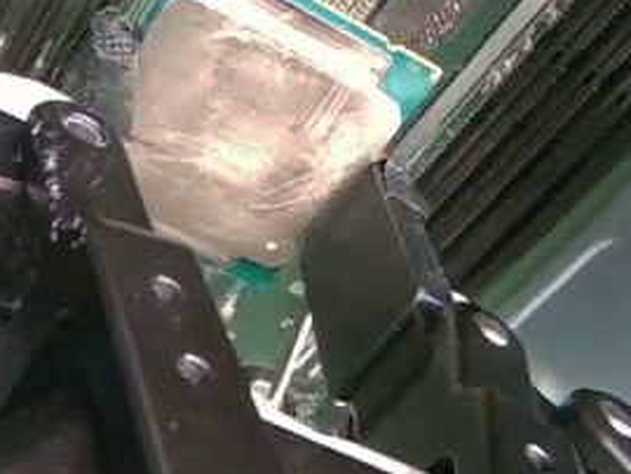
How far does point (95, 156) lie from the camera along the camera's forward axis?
10.7 centimetres

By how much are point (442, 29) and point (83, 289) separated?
147 millimetres

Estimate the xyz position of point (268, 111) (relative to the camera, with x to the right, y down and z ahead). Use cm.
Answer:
(-0.7, -1.9, 14.2)

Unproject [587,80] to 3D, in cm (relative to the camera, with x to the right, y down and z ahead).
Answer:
(6.2, -3.6, 22.4)

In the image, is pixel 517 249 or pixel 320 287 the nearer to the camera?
pixel 320 287

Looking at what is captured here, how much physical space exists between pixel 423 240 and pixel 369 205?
0.46 inches

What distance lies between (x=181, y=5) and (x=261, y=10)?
0.47 inches

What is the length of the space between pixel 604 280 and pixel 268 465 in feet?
0.612

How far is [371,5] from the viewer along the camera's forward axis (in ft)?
0.677

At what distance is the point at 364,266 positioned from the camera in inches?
5.57

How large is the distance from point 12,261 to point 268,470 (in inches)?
1.87

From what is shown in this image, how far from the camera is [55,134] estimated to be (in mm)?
107

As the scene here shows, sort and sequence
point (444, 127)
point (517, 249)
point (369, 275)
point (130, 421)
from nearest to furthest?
1. point (130, 421)
2. point (369, 275)
3. point (444, 127)
4. point (517, 249)

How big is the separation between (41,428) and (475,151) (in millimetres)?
177

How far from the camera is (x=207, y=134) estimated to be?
0.470 ft

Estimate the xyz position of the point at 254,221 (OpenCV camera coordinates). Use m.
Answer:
(-0.010, -0.003, 0.155)

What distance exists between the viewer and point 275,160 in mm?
148

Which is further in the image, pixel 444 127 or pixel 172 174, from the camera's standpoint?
pixel 444 127

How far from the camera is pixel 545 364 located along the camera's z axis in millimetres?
250

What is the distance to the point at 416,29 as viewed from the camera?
8.37 inches

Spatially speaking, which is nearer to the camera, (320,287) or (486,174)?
(320,287)

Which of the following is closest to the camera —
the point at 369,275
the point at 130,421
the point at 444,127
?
the point at 130,421

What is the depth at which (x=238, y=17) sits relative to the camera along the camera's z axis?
133mm
